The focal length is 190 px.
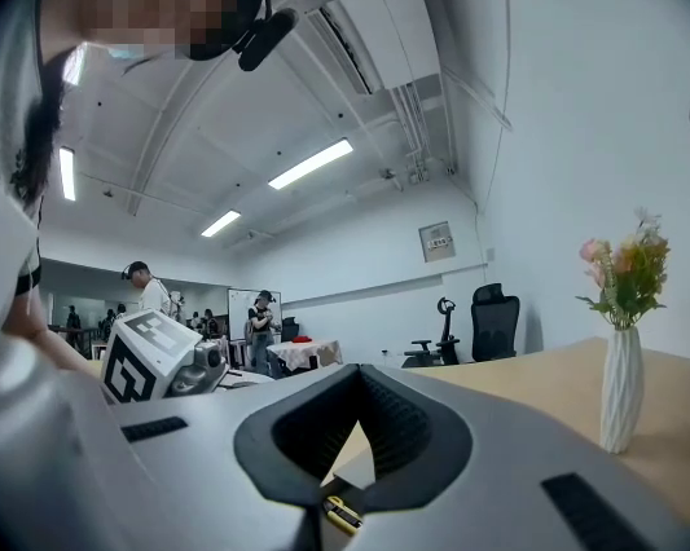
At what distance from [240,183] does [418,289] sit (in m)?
3.45

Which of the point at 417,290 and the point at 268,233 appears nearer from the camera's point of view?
the point at 417,290

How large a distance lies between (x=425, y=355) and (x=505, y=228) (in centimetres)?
148.9

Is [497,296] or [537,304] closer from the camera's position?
[537,304]

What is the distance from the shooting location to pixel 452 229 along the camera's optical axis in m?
2.56

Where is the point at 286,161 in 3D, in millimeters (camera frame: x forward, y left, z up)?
(2688, 908, 1731)

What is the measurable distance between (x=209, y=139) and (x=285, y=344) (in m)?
3.03

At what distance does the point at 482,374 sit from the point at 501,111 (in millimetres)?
1553

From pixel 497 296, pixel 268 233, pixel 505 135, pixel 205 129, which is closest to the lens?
pixel 505 135

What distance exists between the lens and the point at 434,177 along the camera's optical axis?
8.965 ft

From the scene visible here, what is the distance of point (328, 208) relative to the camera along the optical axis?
3.62 m

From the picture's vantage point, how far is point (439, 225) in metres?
2.66

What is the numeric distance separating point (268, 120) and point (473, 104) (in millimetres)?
2273

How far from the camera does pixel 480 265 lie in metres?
2.35

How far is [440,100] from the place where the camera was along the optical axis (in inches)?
61.42

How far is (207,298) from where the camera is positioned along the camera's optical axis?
4.74 metres

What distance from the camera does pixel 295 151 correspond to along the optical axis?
2.53 meters

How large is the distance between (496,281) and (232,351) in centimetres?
453.1

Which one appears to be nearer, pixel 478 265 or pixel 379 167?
pixel 478 265

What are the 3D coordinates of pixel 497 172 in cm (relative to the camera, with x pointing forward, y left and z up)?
(128.2, -130.6, 90.1)

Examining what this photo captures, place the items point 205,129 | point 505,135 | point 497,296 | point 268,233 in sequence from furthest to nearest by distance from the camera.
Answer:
point 268,233 > point 205,129 > point 497,296 > point 505,135

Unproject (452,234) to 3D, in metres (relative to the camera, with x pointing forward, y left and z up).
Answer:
(2.561, -1.556, 0.598)

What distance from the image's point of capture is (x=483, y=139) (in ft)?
4.23
